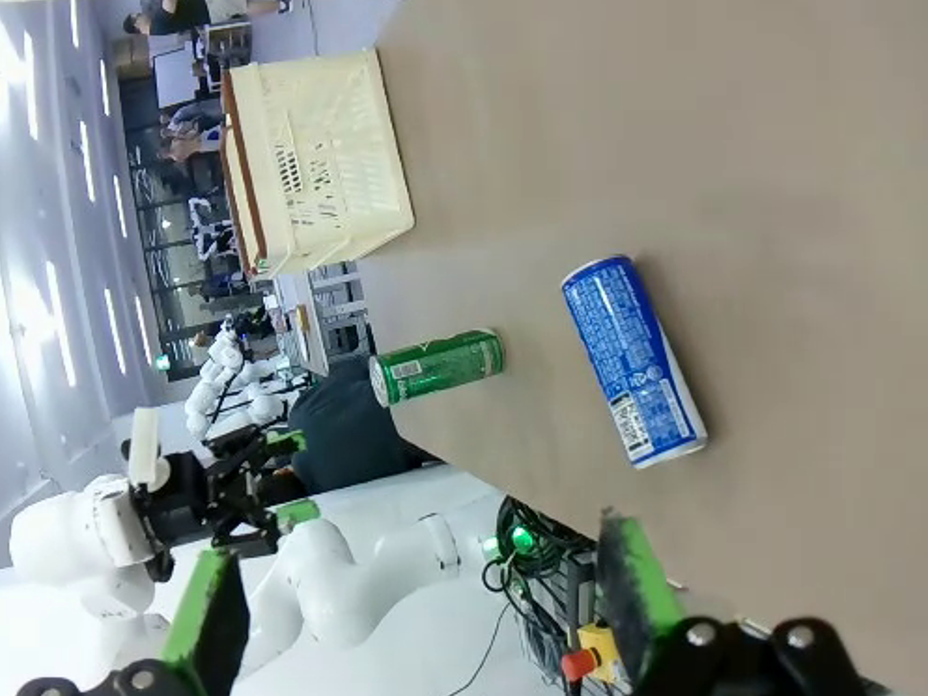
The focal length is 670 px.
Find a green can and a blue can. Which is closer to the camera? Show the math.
Green can: at (437, 366), depth: about 68.0 cm
Blue can: at (641, 381), depth: about 39.8 cm
Depths: 39.8 < 68.0
Closer: blue can
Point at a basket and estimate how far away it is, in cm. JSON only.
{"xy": [309, 153], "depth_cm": 81.1}
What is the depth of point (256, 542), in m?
0.59
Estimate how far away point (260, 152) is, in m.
0.79
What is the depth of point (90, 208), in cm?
486.6
